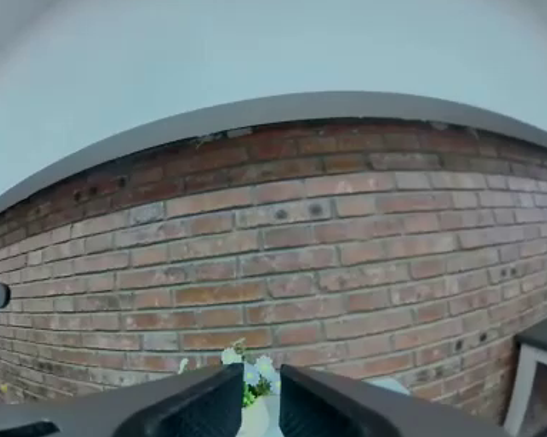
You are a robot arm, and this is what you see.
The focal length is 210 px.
- depth reading for the surface at (x=349, y=214): 526mm
- the surface at (x=246, y=167) range from camera: 560mm
- depth to the surface at (x=100, y=240): 528mm
- the surface at (x=67, y=314) range from camera: 475mm
- 3D dist the surface at (x=386, y=83) to the surface at (x=409, y=377): 732mm
- the surface at (x=409, y=377) distance to camera: 424mm
